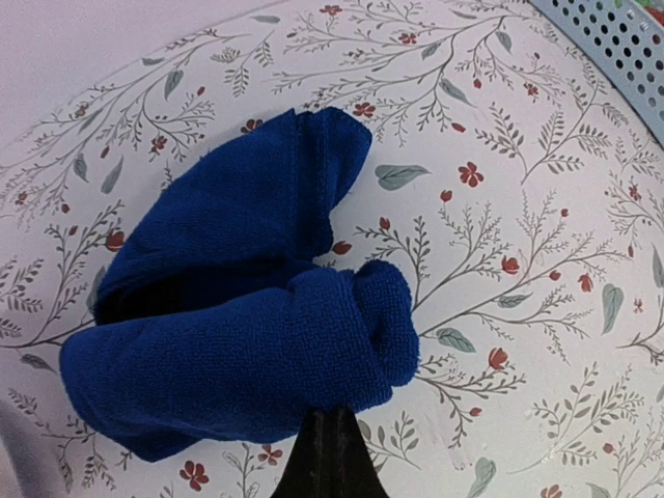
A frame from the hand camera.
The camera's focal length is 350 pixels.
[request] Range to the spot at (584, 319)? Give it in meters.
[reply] 0.169 m.
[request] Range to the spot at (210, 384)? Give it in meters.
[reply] 0.100 m.
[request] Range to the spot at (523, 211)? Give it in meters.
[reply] 0.194 m.
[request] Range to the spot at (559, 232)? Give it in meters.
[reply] 0.188 m.
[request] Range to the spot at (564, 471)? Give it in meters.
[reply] 0.141 m.
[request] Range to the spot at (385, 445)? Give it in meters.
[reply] 0.156 m.
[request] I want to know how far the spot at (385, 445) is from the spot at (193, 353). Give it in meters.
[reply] 0.111 m.
